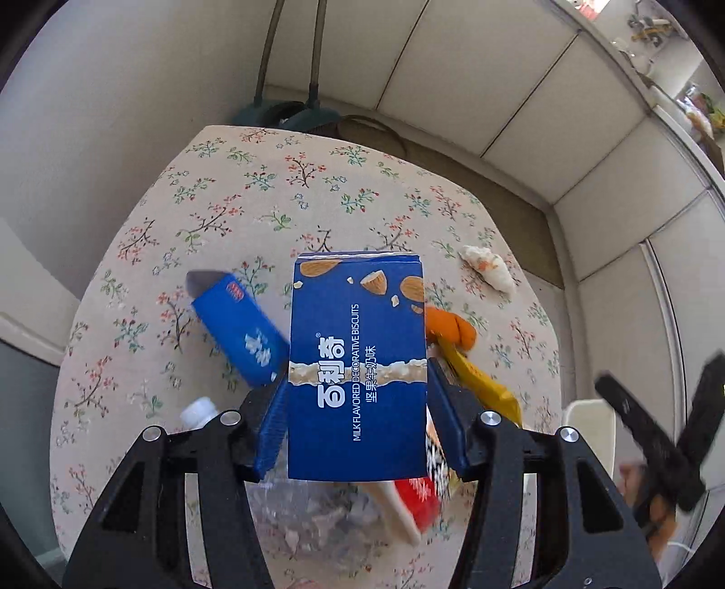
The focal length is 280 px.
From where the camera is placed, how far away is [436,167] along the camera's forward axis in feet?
2.783

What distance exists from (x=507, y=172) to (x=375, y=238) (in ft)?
2.859

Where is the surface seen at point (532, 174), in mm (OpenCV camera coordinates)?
(640, -457, 838)

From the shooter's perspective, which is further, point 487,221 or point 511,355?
point 487,221

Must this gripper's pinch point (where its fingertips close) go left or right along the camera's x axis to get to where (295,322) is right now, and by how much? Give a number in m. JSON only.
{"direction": "left", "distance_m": 0.026}

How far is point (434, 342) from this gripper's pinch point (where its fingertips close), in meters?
0.153

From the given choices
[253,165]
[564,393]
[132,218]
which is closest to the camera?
[132,218]

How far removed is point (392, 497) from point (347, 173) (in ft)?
1.090

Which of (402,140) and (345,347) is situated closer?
(345,347)

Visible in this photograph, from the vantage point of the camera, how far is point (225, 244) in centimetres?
25.3

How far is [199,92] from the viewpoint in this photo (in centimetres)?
40.2

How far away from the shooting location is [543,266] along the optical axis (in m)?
0.840

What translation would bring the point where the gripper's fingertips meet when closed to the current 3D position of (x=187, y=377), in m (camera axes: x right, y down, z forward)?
(-0.149, 0.035, 0.068)

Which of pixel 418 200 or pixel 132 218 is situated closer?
pixel 132 218

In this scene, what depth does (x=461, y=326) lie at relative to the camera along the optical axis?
27.7cm

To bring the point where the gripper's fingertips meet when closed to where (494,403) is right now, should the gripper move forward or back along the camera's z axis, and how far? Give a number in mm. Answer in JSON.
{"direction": "forward", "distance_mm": 90}

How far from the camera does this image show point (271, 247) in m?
0.266

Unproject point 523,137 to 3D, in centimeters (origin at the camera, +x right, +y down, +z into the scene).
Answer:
(54.5, -53.4, 71.6)

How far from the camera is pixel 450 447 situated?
2.94 inches

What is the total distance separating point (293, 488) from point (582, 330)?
0.961m

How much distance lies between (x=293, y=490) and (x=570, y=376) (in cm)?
89.5

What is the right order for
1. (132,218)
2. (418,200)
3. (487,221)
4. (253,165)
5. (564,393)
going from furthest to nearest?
1. (564,393)
2. (487,221)
3. (418,200)
4. (253,165)
5. (132,218)

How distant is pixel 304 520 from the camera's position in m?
0.164

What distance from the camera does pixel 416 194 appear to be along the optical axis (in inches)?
13.74

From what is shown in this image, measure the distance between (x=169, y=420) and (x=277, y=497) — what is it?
111mm

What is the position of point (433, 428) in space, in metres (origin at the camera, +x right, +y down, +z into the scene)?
(0.044, 0.082, 0.154)

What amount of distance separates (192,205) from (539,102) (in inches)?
37.48
